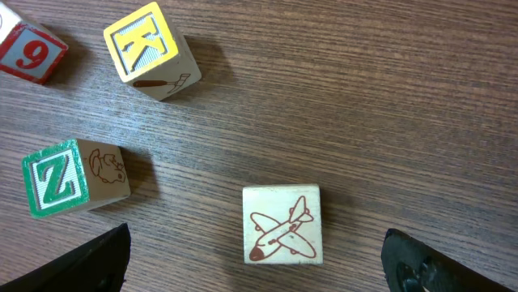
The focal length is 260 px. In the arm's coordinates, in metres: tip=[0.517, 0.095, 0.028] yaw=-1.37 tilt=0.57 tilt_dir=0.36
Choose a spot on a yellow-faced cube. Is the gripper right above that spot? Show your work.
Yellow-faced cube: at (150, 52)
Spot straight below the gripper: (257, 238)
Offset right in the picture ≈ -0.048 m
Offset up in the picture ≈ 0.078 m
Picture right, in the arm's axes = (cos(yaw), sin(yaw)) = (cos(-1.37), sin(-1.37)) = (0.199, -0.980)
Picture up, in the arm's axes = (-sin(yaw), cos(yaw)) = (0.980, 0.199)
Move = offset right × picture right + offset up × picture up = -0.048 × (0.199, -0.980) + 0.078 × (0.980, 0.199) = (0.067, 0.063) m
Target = tip + move = (0.517, 0.095) + (0.067, 0.063) = (0.584, 0.158) m
Length of the move = √(0.067² + 0.063²) = 0.092 m
Lined up (within 0.02 m)? 0.092 ≥ 0.02, so no
